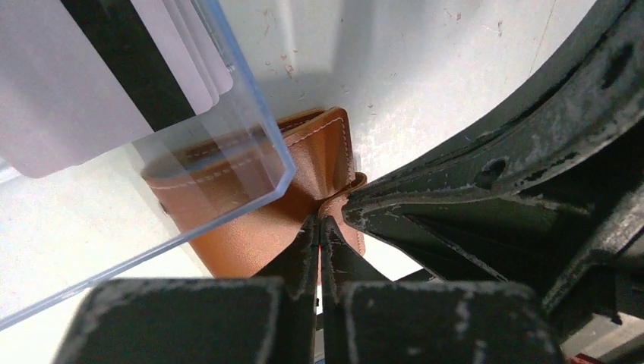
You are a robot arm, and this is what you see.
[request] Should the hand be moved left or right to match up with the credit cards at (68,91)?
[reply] left
